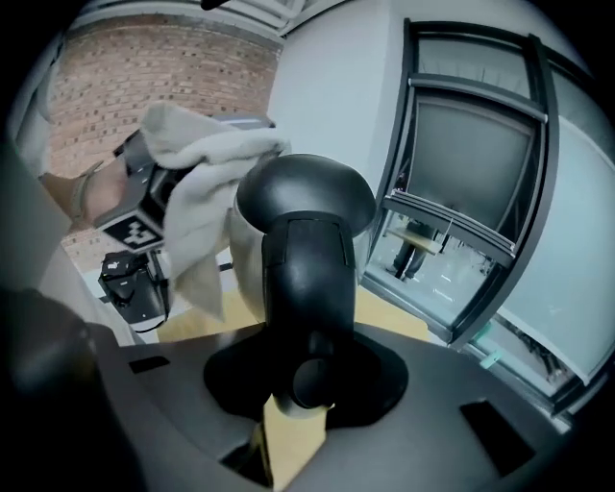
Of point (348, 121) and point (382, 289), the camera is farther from point (382, 289).
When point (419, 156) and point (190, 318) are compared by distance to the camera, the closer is point (190, 318).
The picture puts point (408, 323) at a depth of 0.411 m.
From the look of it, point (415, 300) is 0.938 m from the camera.
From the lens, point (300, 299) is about 0.075 m away.
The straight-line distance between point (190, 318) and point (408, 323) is 0.683 m.
